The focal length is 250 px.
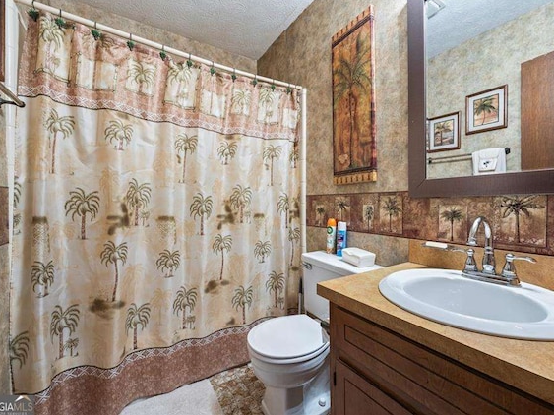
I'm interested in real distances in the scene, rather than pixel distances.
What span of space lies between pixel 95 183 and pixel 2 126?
0.38 metres

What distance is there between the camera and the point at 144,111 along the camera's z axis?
1.39m

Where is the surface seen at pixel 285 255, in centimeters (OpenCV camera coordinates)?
(7, 35, 181)

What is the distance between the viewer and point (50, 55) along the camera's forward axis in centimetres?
119

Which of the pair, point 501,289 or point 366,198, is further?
point 366,198

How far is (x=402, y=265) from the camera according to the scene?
3.56ft

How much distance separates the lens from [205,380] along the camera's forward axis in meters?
1.55

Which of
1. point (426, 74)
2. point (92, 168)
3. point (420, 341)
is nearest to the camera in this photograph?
point (420, 341)

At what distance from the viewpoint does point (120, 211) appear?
1.34 m

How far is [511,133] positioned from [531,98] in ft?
0.38

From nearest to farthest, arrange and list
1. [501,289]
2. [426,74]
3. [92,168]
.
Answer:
[501,289] → [426,74] → [92,168]

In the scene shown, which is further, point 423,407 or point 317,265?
point 317,265

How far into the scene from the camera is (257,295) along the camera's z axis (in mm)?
1737

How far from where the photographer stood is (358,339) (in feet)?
2.37

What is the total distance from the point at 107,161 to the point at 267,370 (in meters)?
1.28

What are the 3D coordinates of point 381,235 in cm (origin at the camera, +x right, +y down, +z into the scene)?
(55, 15, 127)

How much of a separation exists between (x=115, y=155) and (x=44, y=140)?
0.90 ft

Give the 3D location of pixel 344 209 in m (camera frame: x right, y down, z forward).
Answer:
(0.42, 0.01, 1.51)

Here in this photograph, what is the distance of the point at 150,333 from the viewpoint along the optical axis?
144 cm

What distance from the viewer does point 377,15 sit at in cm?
128

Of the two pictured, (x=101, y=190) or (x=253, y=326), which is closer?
(x=101, y=190)

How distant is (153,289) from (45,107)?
103cm

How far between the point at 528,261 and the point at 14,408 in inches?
73.0
